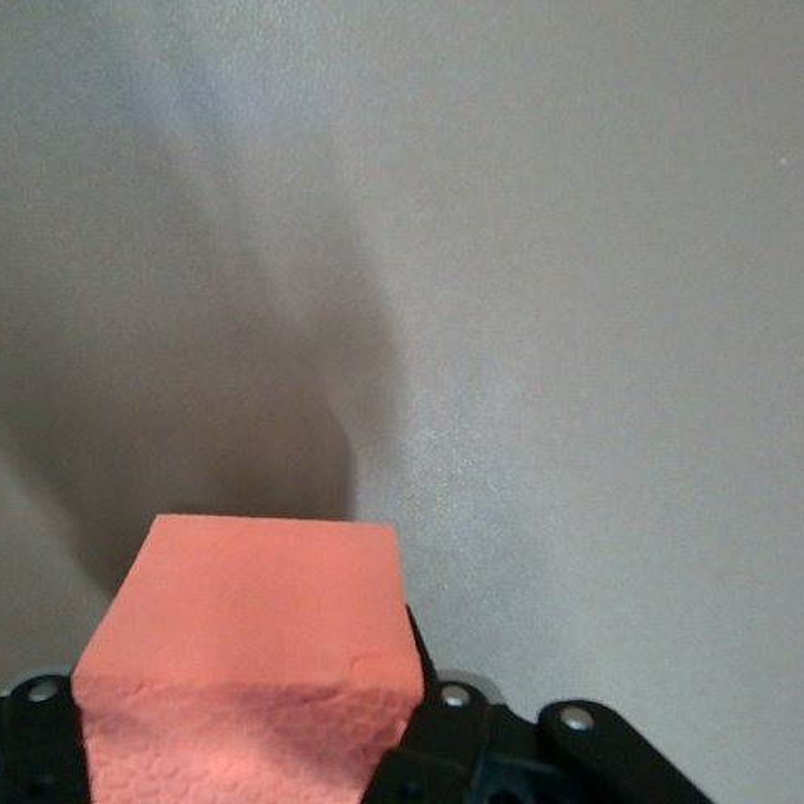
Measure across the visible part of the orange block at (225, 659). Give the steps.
Real size ≈ 5.9 cm
Edge pixels: (81, 659), (417, 659)
Size in pixels = 417 - 81 = 336 px
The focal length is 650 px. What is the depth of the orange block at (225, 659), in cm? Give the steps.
Distance from the camera = focal length * real size / size in pixels = 650 * 5.9 / 336 = 11.4 cm
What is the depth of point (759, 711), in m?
0.212
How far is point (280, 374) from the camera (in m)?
0.171
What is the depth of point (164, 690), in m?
0.107
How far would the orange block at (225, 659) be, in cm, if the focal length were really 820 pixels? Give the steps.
Distance from the camera = focal length * real size / size in pixels = 820 * 5.9 / 336 = 14.4 cm
